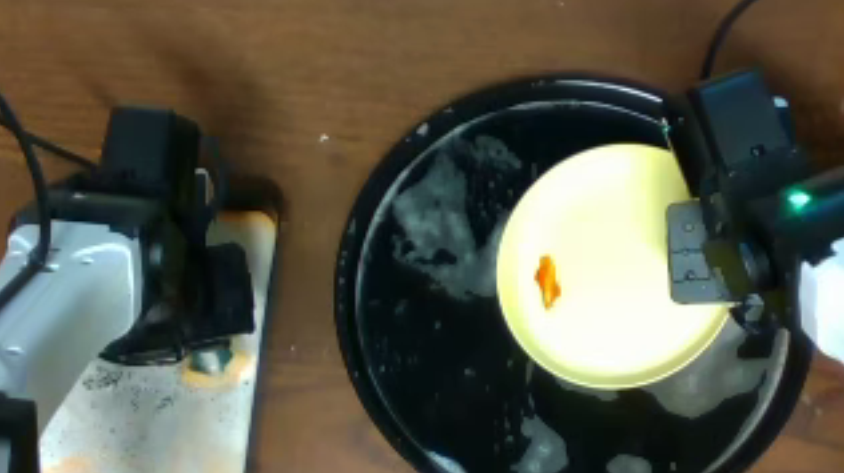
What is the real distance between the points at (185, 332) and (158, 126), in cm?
15.1
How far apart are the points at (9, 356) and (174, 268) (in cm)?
19.0
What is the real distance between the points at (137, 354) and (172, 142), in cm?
16.4
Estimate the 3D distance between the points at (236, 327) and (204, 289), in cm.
3.7
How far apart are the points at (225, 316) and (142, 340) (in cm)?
6.0
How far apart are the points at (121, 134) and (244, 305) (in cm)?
15.5
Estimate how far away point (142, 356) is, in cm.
83.4
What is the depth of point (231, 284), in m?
0.83
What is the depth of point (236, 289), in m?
0.83
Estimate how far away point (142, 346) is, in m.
0.83
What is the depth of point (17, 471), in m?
0.46
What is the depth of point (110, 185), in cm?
72.4
